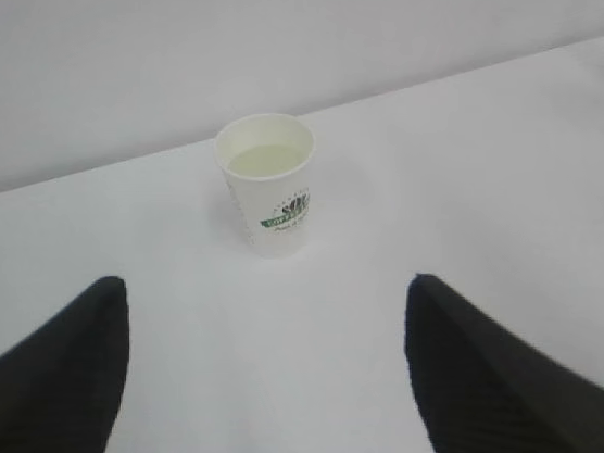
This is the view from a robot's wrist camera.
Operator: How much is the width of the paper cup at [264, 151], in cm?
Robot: Approximately 6.4cm.
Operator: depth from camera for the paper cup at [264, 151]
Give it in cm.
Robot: Close to 47.7cm.
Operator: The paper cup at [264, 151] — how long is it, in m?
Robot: That's around 0.128m.
